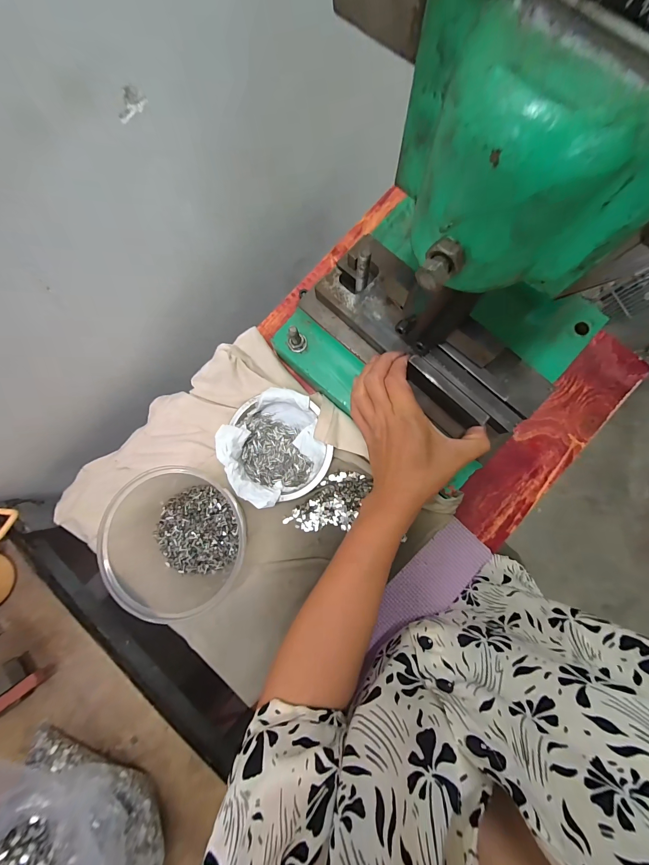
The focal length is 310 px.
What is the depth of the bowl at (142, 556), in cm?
33.5
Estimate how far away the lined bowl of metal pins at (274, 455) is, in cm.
36.5
